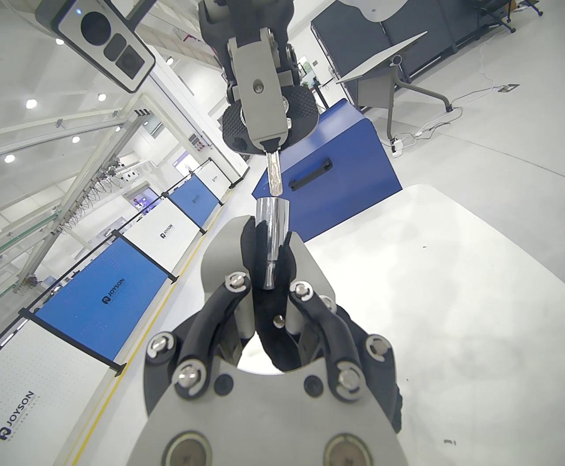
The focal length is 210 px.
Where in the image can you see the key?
(274, 177)

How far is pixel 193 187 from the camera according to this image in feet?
16.717

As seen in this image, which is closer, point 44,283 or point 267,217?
point 267,217

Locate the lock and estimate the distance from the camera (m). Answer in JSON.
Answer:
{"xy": [272, 224], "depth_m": 0.125}

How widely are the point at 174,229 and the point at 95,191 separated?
8.966 feet

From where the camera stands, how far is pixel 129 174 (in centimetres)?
555.5

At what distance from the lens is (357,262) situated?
0.491 meters

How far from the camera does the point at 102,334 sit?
2.711 metres

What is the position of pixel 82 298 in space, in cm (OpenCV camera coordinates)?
(-251.0, 81.6, 268.8)

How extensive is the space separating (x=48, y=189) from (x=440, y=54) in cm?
821.7

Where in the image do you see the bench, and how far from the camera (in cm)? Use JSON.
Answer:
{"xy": [442, 274], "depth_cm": 34.5}

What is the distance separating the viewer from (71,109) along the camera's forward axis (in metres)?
4.041

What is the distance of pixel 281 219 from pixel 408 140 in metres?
2.504

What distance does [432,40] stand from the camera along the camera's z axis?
2.871 m

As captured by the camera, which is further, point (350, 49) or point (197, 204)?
point (197, 204)

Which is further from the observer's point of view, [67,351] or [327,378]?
[67,351]

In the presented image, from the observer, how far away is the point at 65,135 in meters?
3.955

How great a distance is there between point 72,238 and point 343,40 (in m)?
6.659

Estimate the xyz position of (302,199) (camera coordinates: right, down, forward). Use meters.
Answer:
(0.104, -0.123, 0.691)

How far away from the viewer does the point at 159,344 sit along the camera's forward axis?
0.072 metres
